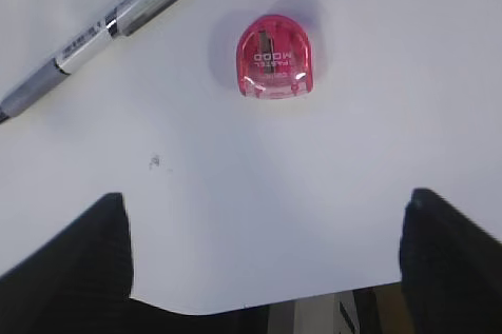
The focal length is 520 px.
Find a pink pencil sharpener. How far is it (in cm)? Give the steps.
Pixel: (273, 58)
Edges: (274, 15), (274, 98)
Apparent size = 98 - 15 = 83 px
True size ≈ 4.0 cm
Distance = focal length · true size / apparent size = 520 · 4.0 / 83 = 25.1 cm
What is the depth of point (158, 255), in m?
0.29
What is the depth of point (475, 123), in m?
0.26
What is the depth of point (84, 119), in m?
0.28
